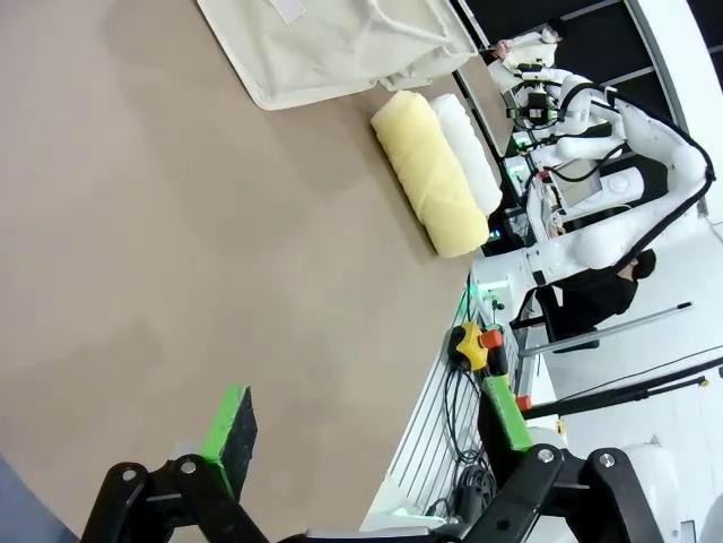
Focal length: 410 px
- width (the yellow towel at (432,170)): 8 centimeters
- the yellow towel at (432,170) end-to-end length: 22 centimeters
